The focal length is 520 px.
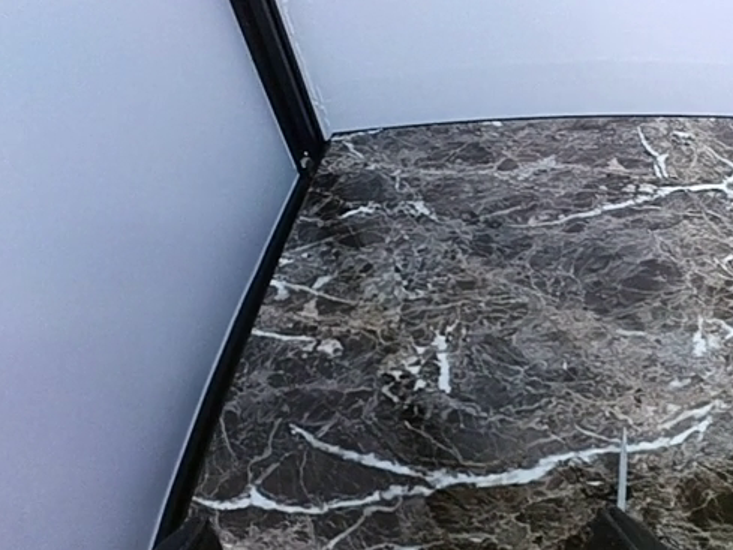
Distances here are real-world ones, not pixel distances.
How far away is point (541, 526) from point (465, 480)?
0.045 meters

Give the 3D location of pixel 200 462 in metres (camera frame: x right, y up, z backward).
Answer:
(-0.102, -0.113, -0.288)

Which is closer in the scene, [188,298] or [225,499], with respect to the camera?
[225,499]

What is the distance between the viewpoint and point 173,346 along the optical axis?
33.3cm

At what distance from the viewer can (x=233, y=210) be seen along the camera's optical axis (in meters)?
0.412

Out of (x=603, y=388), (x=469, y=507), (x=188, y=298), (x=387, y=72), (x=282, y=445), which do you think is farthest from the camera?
(x=387, y=72)

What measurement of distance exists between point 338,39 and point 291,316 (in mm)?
266

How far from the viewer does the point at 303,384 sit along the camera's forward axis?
0.301m

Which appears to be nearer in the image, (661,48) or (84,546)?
(84,546)

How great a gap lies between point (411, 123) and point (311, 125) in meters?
0.102

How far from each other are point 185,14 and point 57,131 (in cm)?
15.9

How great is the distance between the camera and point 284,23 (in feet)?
1.439

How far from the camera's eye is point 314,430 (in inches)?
10.93

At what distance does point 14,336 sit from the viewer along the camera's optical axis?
214mm

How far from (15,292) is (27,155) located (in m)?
0.071

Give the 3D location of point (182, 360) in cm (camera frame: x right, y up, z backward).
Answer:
(-12.9, -5.9, -34.1)

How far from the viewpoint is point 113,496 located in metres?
0.261

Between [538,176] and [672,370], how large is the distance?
18.7 cm

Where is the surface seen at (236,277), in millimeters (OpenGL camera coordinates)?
(-107, -2, -412)

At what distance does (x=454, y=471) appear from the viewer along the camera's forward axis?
0.241 metres

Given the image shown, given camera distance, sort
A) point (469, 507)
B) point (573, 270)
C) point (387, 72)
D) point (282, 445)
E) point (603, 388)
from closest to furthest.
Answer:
point (469, 507), point (603, 388), point (282, 445), point (573, 270), point (387, 72)

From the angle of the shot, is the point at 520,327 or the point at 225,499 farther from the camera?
the point at 520,327

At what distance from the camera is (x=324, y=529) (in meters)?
0.237
